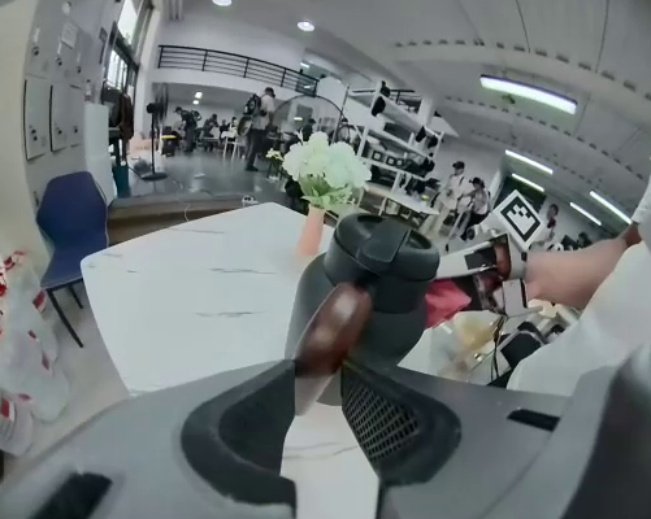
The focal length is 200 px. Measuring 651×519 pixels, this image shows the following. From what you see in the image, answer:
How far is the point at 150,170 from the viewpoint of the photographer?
2438 millimetres

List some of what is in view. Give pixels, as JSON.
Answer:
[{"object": "handle", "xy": [333, 323]}]

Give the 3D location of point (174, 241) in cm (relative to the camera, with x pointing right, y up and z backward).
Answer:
(-38.4, 4.7, -42.3)

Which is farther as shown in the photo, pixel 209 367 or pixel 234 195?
pixel 234 195

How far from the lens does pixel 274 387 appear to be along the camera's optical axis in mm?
75

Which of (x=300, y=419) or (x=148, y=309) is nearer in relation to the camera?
(x=300, y=419)

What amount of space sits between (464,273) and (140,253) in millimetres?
614

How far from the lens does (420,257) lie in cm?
13.6

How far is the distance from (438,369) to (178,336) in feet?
1.458

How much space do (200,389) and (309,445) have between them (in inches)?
8.39

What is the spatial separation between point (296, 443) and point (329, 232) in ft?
2.012

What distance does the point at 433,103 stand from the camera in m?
3.148

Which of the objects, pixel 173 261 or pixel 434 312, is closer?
pixel 434 312

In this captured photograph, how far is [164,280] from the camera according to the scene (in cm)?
31.3

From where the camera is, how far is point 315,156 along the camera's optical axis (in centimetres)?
34.3

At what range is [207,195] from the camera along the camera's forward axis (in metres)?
2.227

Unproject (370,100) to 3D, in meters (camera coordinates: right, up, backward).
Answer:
(0.619, 2.104, -2.164)

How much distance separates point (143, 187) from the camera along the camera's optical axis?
2.000m
